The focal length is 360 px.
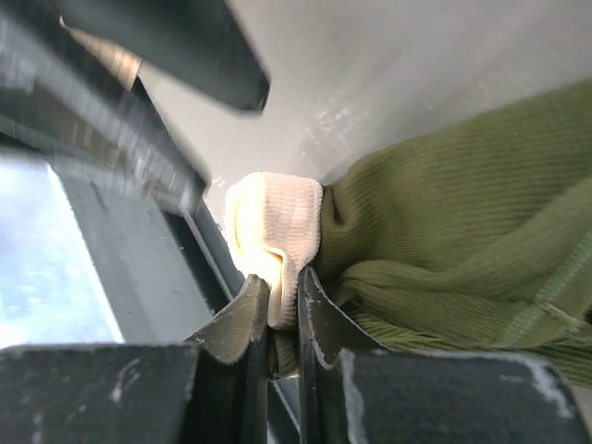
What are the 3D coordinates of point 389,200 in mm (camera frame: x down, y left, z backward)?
(-9, -33, -126)

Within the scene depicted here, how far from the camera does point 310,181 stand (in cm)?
13.7

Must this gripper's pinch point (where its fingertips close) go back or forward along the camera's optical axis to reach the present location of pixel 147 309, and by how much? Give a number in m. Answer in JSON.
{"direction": "forward", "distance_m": 0.113}

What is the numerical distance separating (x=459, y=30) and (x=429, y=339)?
10.0 cm

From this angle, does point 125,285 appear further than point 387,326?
Yes

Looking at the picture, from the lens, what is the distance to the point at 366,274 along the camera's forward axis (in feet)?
0.40

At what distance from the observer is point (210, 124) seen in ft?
0.66

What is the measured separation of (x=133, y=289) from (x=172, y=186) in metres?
0.23

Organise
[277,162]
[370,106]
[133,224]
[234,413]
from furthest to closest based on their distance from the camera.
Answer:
1. [133,224]
2. [277,162]
3. [370,106]
4. [234,413]

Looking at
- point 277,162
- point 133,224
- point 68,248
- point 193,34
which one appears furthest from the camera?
point 68,248

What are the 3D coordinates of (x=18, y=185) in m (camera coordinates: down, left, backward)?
(-0.046, 0.318, -0.411)

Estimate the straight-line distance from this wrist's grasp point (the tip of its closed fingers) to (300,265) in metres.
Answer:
0.02

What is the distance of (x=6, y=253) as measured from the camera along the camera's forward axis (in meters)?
0.48

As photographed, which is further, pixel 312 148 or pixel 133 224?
pixel 133 224

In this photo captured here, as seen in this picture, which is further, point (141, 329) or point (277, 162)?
point (141, 329)

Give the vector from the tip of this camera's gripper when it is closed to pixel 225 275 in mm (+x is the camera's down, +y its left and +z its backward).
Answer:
(11, 40, -74)

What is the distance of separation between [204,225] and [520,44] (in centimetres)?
17.9

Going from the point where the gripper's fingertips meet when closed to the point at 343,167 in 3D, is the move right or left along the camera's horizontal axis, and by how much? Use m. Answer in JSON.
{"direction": "right", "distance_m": 0.024}

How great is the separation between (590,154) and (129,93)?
0.11 metres

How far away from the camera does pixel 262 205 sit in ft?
0.38

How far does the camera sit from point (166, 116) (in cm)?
22.7

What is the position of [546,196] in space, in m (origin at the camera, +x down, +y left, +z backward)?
(-0.008, -0.069, -0.098)

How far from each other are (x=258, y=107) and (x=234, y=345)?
5.9cm

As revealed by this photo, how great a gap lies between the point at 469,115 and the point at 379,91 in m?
0.04

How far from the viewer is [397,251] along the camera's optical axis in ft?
0.41

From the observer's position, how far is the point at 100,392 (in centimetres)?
3.1

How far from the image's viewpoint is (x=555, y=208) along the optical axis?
92 mm
